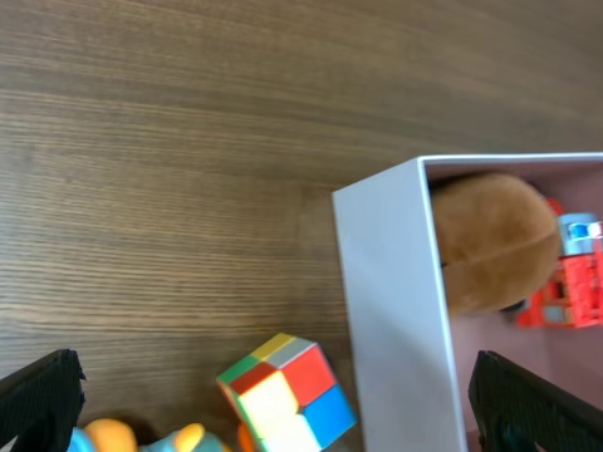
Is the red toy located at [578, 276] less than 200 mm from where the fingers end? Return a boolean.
False
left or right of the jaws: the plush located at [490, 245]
From what I can see, right.
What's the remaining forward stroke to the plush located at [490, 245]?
I'd say 13.4 cm.
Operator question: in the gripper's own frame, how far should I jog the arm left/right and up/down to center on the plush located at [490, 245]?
The in-plane displacement from the gripper axis to the plush located at [490, 245] amounts to 12.3 cm to the right and 4.0 cm down.
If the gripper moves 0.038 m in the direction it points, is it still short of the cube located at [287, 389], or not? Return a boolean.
True
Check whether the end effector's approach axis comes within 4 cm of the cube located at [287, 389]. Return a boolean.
False
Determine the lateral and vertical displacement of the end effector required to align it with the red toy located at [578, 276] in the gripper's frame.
Move the gripper 20.0 cm to the right and 7.6 cm down.
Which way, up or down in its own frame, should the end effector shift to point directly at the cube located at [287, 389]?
For pointing at the cube located at [287, 389], the required vertical shift in gripper coordinates is down.
